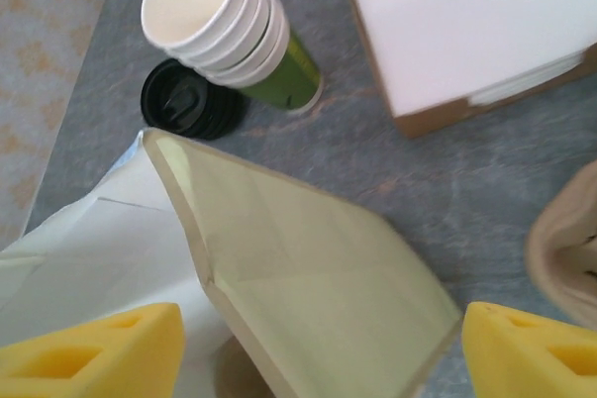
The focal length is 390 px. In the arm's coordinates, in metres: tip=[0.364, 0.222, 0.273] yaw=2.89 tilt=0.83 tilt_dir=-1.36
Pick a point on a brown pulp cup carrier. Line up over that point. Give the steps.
Brown pulp cup carrier: pixel (579, 248)
Where the gripper would land: (458, 293)
Gap right in the picture: about 0.085 m
Gap up in the picture: about 0.030 m
Picture right, in the arm's axes = (cos(yaw), sin(yaw)) = (cos(2.89), sin(2.89)) = (-0.969, 0.249)
Picture up, in the arm's axes = (-sin(yaw), cos(yaw)) = (-0.249, -0.969)
Move = gap right * picture right + gap up * picture up = 0.085 * (-0.969, 0.249) + 0.030 * (-0.249, -0.969) = (-0.090, -0.008) m
New position = tip + move = (0.364, 0.222) + (-0.090, -0.008) = (0.274, 0.214) m
Length of the move = sqrt((-0.090)^2 + (-0.008)^2) = 0.090 m
Lined up before moving (within 0.02 m)? 0.090 >= 0.02, so no
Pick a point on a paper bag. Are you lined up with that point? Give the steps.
Paper bag: pixel (333, 306)
Where the gripper would land: (458, 293)
Gap right in the picture: about -0.015 m
Gap up in the picture: about 0.000 m
Picture right, in the arm's axes = (cos(yaw), sin(yaw)) = (cos(2.89), sin(2.89)) = (-0.969, 0.249)
Picture up, in the arm's axes = (-sin(yaw), cos(yaw)) = (-0.249, -0.969)
Move = gap right * picture right + gap up * picture up = -0.015 * (-0.969, 0.249) + 0.000 * (-0.249, -0.969) = (0.015, -0.004) m
New position = tip + move = (0.364, 0.222) + (0.015, -0.004) = (0.379, 0.218) m
Length of the move = sqrt(0.015^2 + (-0.004)^2) = 0.016 m
Lined up (within 0.02 m)? 0.016 < 0.02, so yes
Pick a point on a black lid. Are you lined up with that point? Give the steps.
Black lid: pixel (183, 105)
Where the gripper would land: (458, 293)
Gap right in the picture: about -0.269 m
Gap up in the picture: about 0.199 m
Picture right, in the arm's axes = (cos(yaw), sin(yaw)) = (cos(2.89), sin(2.89)) = (-0.969, 0.249)
Picture up, in the arm's axes = (-sin(yaw), cos(yaw)) = (-0.249, -0.969)
Move = gap right * picture right + gap up * picture up = -0.269 * (-0.969, 0.249) + 0.199 * (-0.249, -0.969) = (0.211, -0.260) m
New position = tip + move = (0.364, 0.222) + (0.211, -0.260) = (0.575, -0.038) m
Length of the move = sqrt(0.211^2 + (-0.260)^2) = 0.335 m
Lined up (within 0.02 m)? 0.335 >= 0.02, so no
